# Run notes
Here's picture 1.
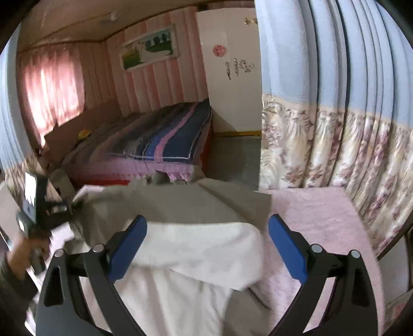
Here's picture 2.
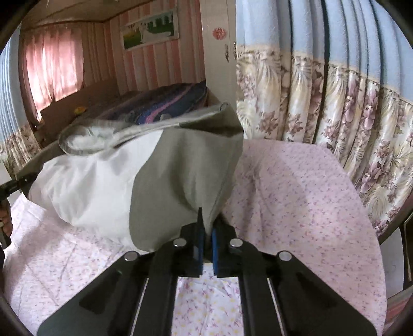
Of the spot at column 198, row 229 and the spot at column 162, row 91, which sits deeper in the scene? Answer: the spot at column 162, row 91
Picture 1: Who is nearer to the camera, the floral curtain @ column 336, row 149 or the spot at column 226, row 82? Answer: the floral curtain @ column 336, row 149
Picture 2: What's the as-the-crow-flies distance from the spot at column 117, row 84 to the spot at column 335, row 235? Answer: approx. 413 centimetres
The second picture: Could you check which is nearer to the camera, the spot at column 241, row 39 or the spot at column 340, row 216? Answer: the spot at column 340, row 216
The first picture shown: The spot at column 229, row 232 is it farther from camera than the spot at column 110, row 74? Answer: no
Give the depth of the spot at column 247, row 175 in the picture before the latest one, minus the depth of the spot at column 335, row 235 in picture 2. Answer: 152 centimetres
